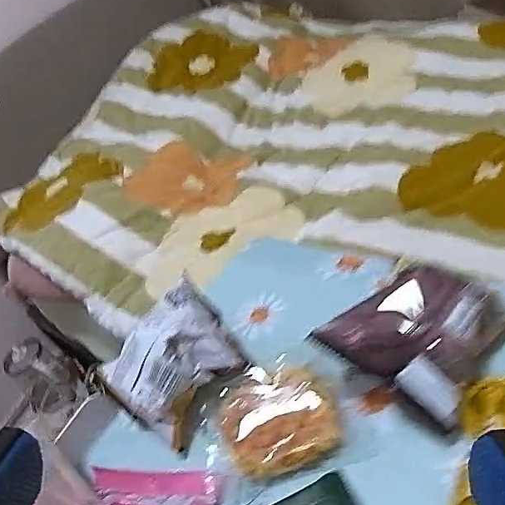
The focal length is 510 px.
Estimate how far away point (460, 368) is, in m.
0.310
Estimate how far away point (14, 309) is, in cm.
141.8
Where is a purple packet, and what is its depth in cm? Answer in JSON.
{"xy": [433, 324], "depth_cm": 31.8}
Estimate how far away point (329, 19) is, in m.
1.554
